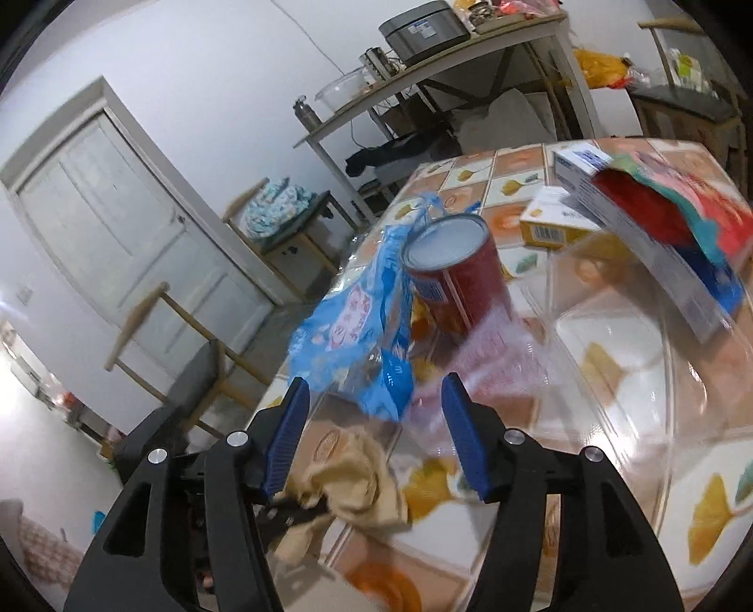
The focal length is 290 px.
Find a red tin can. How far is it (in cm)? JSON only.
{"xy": [456, 277], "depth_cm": 17.4}
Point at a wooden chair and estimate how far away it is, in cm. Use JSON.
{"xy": [197, 378], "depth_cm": 78.1}
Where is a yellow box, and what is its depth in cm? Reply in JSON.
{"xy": [555, 221], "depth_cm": 22.6}
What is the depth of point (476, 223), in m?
0.184
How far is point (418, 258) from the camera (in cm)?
18.9
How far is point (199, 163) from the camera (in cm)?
126.5
